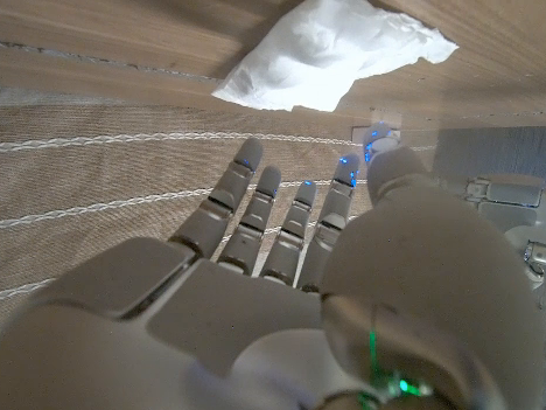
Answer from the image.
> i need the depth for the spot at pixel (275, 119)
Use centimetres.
61.5 cm or so.
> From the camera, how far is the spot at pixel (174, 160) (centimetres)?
Around 53.3 cm.
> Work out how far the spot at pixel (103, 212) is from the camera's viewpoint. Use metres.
It's roughly 0.494 m from the lens.
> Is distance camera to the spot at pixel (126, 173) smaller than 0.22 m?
No
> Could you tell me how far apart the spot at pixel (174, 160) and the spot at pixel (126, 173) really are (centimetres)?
I'd say 8.4 cm.
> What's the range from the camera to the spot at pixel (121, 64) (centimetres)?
Its depth is about 25.7 cm.
